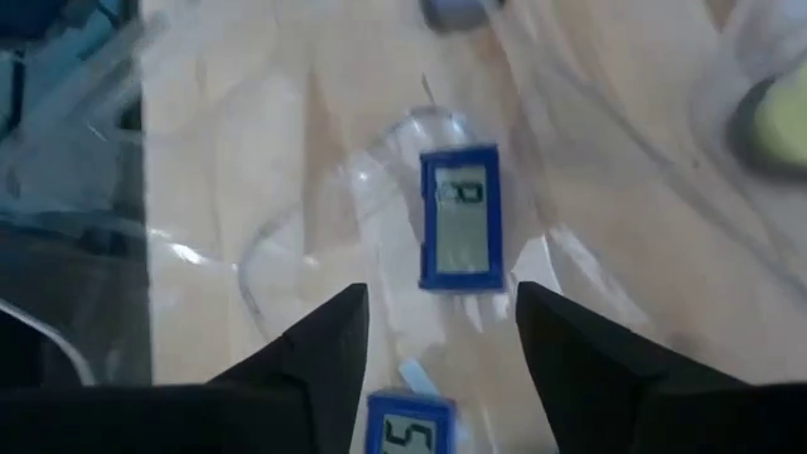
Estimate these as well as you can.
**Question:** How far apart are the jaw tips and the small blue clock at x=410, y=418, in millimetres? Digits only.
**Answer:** 75

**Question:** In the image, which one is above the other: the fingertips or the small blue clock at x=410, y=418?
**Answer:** The fingertips.

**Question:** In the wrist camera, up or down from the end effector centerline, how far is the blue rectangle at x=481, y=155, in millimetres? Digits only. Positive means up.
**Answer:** +23

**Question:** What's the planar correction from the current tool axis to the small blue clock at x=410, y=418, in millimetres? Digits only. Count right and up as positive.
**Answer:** -11, -70

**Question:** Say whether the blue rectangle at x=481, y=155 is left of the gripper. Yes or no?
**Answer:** No.

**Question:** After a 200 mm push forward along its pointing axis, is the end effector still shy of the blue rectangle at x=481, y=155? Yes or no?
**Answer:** No.

